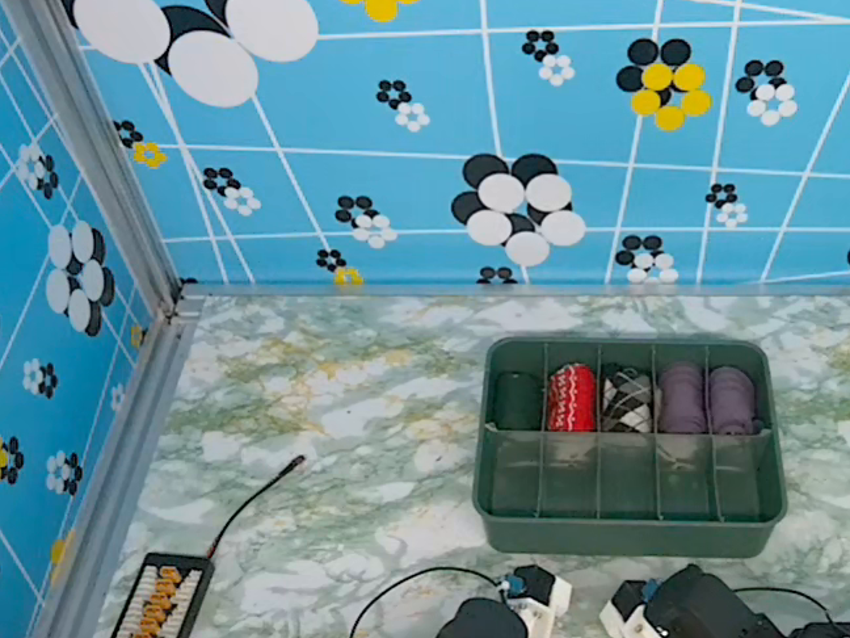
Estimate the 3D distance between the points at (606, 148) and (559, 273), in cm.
19.6
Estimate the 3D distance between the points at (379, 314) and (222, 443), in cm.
24.8
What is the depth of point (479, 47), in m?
1.01
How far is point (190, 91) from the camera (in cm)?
104.7
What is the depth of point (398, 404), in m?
1.12
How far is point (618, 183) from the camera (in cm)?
115.5
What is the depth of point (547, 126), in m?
1.09
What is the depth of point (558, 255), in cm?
122.7
